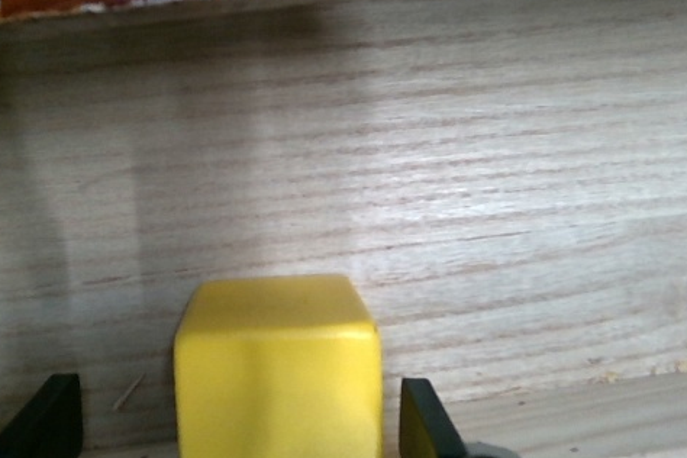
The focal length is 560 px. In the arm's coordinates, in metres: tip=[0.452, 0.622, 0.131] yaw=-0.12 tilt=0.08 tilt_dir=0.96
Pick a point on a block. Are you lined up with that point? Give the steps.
Block: pixel (277, 397)
Spot straight below the gripper: (246, 393)
Gap right in the image ≈ 0.009 m
Gap up in the image ≈ 0.010 m
Image right, in the arm's axes = (cos(yaw), sin(yaw)) = (cos(-0.12), sin(-0.12)) = (0.993, -0.120)
Image up, in the arm's axes = (-sin(yaw), cos(yaw)) = (0.120, 0.993)
Move = gap right · image right + gap up · image up = 0.009 · (0.993, -0.120) + 0.010 · (0.120, 0.993) = (0.010, 0.009) m
Goal = tip + move = (0.452, 0.622) + (0.010, 0.009) = (0.462, 0.631) m
Distance to move = √(0.010² + 0.009²) = 0.013 m
Lined up (within 0.02 m)? 0.013 < 0.02, so yes
